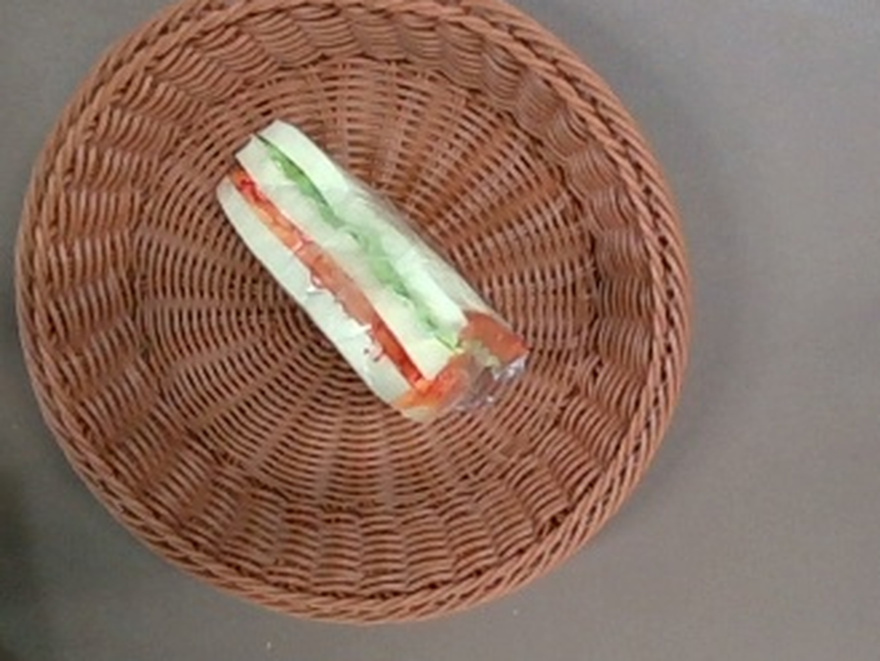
If the camera were level and pointing due south, would the basket at column 199, row 402 be toward the east or west?
East
Would someone be mistaken to describe the basket at column 199, row 402 as smaller than the sandwich at column 418, row 335?
Yes
